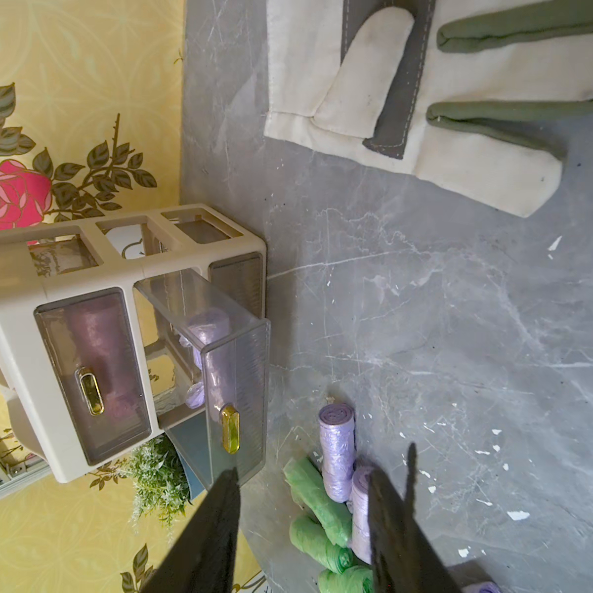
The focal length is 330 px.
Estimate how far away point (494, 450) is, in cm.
24.3
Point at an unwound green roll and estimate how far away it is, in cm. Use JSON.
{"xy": [309, 538], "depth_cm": 45.7}
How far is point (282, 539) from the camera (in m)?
0.601
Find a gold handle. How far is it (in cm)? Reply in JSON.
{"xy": [85, 375], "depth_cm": 31.5}
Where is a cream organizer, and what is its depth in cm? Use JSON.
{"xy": [105, 307], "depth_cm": 30.4}
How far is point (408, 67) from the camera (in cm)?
21.2
